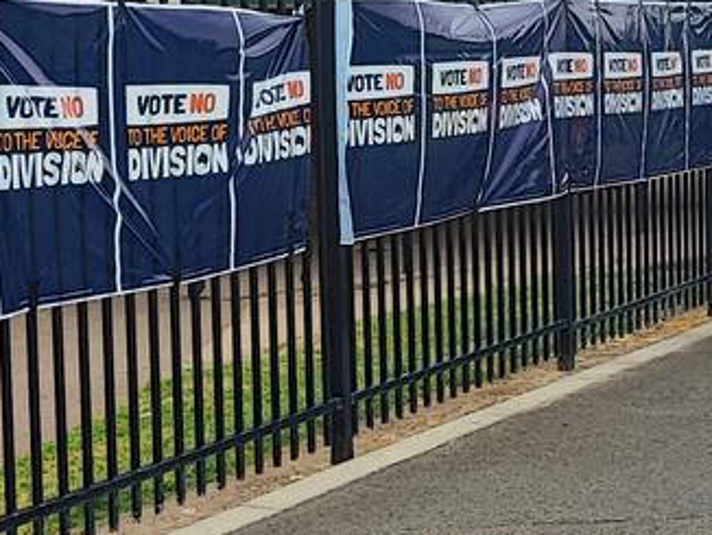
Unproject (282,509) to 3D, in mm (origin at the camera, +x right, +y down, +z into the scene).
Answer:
(-297, 979, 6664)

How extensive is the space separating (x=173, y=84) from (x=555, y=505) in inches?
89.7

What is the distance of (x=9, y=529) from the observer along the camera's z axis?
5.78 meters

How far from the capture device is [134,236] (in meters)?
6.08

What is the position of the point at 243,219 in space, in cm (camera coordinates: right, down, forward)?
(-47, -20, 678)

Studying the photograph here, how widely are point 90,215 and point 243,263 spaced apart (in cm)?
110

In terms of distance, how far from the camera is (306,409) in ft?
24.2

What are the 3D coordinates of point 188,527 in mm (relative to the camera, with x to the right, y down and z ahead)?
(-660, 1024, 6491)

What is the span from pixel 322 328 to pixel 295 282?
2.35 ft

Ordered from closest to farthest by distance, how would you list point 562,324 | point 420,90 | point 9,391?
point 9,391 < point 420,90 < point 562,324

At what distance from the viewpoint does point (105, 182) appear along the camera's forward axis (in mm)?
5898

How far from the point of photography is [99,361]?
11046 mm

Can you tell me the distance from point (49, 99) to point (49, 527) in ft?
6.76

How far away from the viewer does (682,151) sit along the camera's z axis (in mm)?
10941

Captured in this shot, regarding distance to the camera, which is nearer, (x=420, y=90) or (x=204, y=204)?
(x=204, y=204)

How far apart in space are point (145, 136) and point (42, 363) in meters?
5.01

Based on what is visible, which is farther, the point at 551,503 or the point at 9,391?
the point at 551,503

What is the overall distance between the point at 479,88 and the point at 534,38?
2.46 feet

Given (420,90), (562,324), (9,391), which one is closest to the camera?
(9,391)

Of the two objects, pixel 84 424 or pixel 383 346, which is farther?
pixel 383 346

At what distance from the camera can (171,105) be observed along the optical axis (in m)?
6.26

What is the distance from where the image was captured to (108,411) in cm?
613

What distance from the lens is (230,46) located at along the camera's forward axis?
6.54 m
